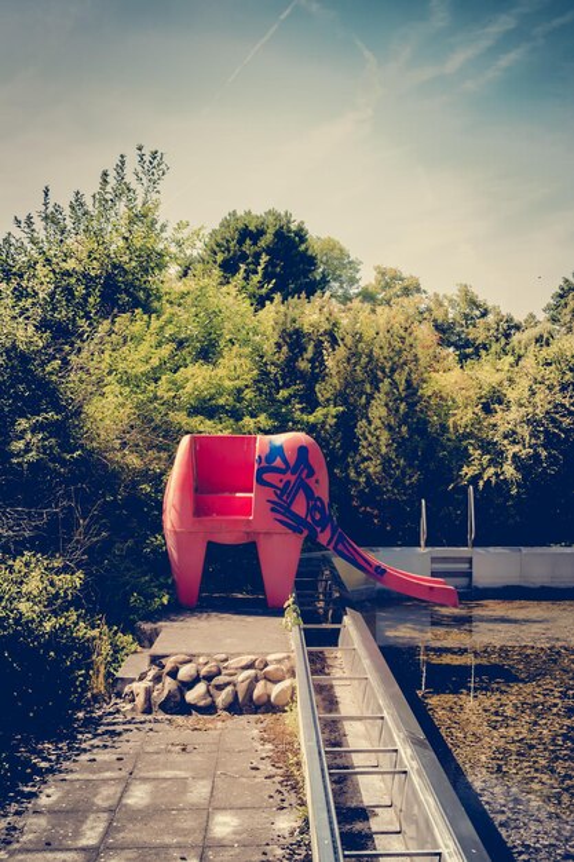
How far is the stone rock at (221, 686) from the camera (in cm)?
1010.9
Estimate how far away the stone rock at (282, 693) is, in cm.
988.3
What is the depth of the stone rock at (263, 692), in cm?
994.5
